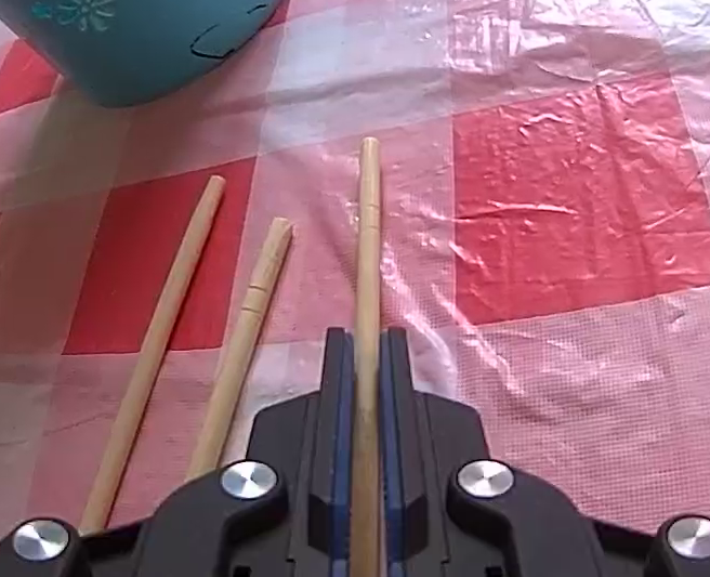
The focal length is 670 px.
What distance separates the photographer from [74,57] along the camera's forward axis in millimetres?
201

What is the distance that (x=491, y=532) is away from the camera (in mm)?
79

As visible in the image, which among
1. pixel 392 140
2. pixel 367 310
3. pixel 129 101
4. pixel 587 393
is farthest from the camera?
pixel 129 101

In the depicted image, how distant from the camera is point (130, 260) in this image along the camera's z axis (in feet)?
0.605

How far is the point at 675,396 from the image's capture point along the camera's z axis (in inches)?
4.31

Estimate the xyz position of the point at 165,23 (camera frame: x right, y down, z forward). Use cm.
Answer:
(-6.1, -8.2, 19.2)

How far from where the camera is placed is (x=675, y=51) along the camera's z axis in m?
0.142

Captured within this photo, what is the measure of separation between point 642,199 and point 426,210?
0.161ft

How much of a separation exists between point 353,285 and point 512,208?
3.9 centimetres

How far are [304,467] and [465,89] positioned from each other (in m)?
0.110

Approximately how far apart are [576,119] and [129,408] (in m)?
0.127

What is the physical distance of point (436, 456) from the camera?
0.092 metres

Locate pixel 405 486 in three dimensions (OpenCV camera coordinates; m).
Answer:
(0.006, 0.026, 0.085)

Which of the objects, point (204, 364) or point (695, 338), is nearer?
point (695, 338)

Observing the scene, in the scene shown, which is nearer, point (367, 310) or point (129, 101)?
point (367, 310)

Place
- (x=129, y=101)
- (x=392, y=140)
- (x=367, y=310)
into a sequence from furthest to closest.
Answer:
(x=129, y=101)
(x=392, y=140)
(x=367, y=310)

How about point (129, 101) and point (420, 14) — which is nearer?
point (420, 14)

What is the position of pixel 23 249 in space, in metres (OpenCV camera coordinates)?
(-0.114, -0.010, 0.209)

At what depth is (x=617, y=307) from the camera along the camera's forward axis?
0.402ft

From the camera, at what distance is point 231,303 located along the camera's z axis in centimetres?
16.3

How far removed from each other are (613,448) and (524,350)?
0.088 feet

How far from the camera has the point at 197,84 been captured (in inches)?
8.34

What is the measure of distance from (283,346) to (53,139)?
14.7 centimetres
